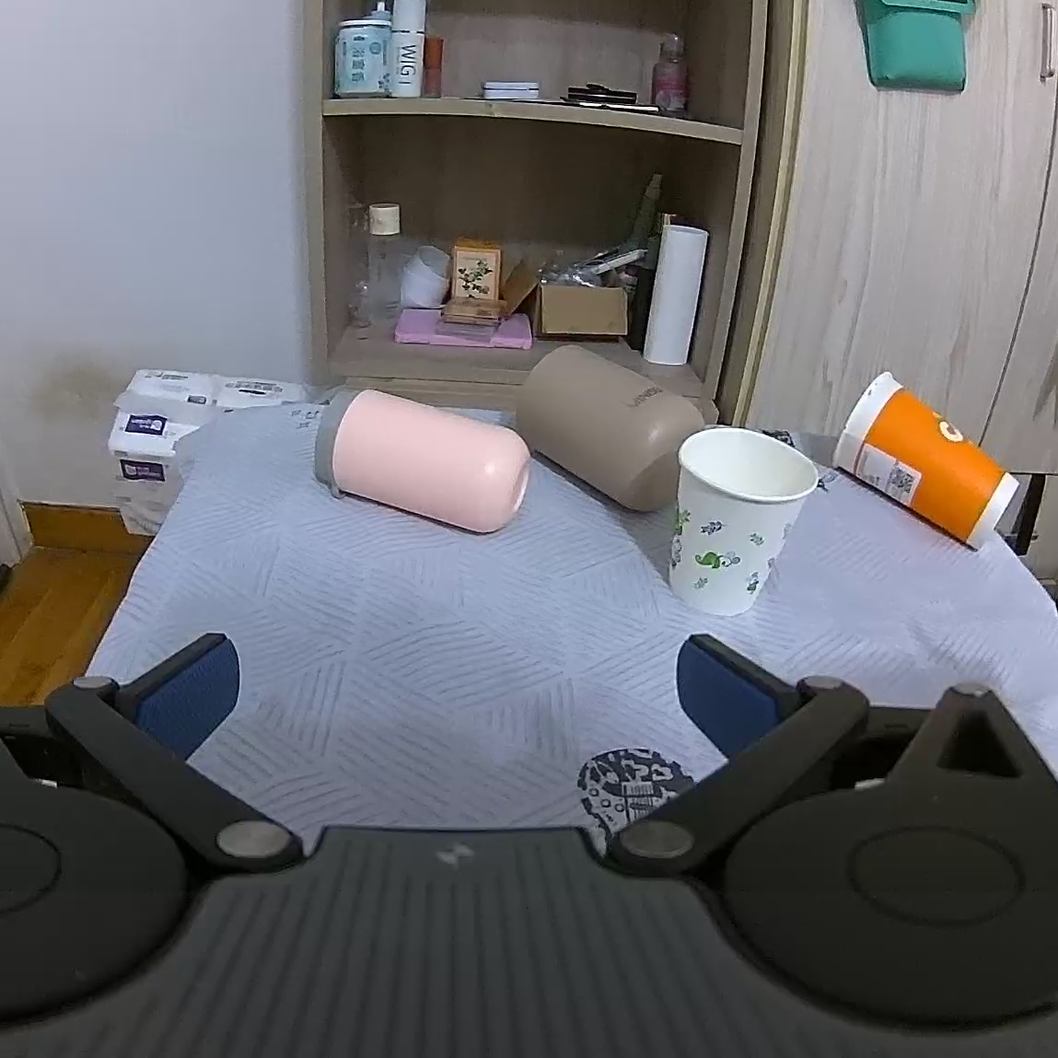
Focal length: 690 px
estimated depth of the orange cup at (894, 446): 414 millimeters
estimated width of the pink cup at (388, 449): 60 millimeters
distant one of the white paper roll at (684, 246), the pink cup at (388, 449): the white paper roll
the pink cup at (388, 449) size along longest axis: 122 millimeters
